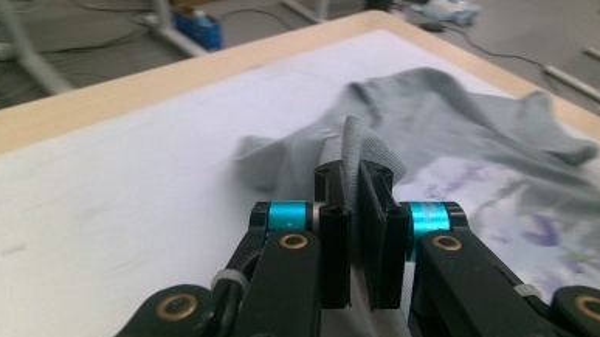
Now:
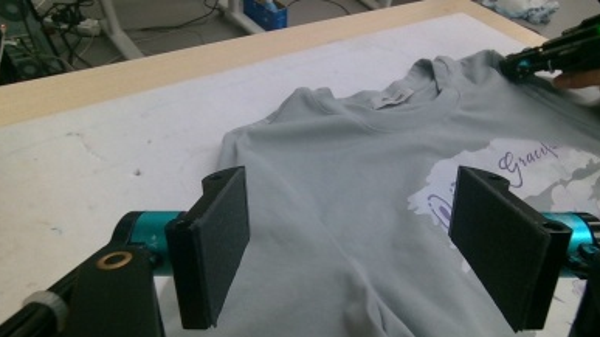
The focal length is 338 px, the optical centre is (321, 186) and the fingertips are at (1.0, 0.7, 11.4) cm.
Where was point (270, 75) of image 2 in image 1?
[181, 112]
